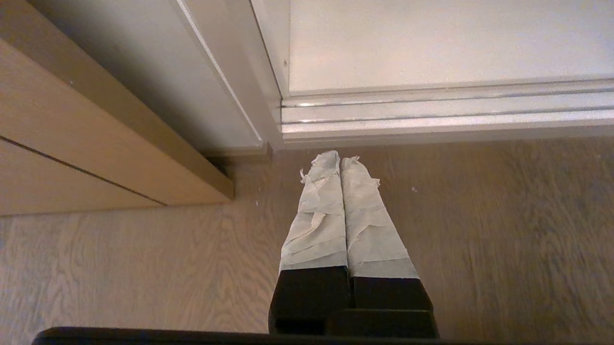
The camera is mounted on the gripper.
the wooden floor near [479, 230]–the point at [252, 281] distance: 50.5 centimetres
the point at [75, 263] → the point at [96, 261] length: 5.3 centimetres
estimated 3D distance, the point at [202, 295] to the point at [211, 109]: 40.4 centimetres
